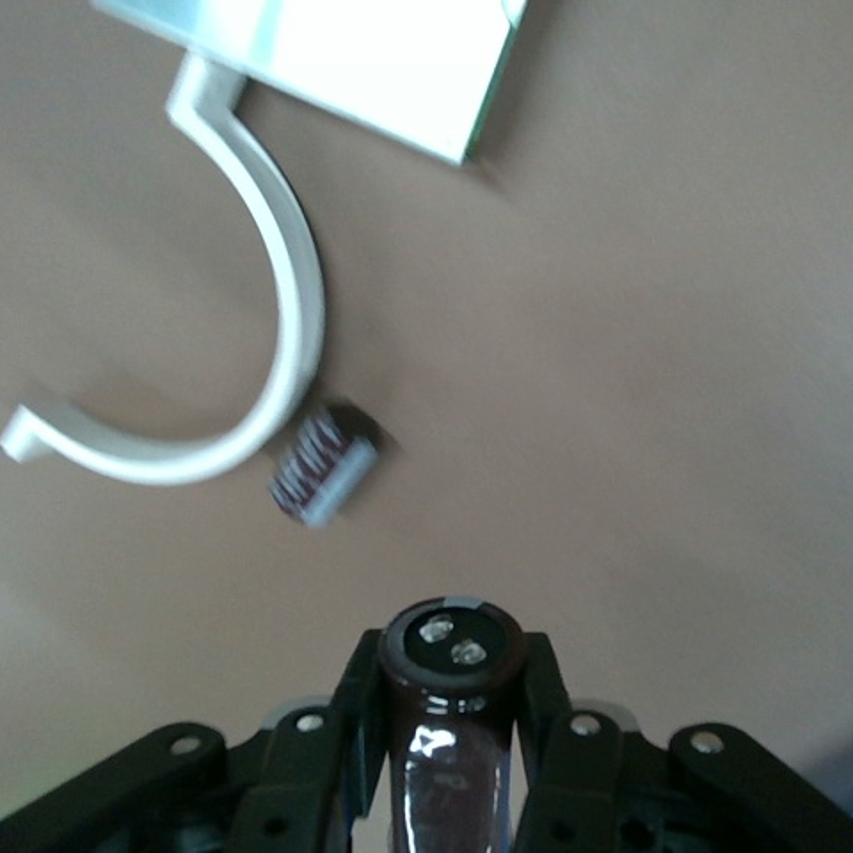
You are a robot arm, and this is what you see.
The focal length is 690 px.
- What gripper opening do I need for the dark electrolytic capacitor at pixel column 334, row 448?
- Just about 3.2 cm.
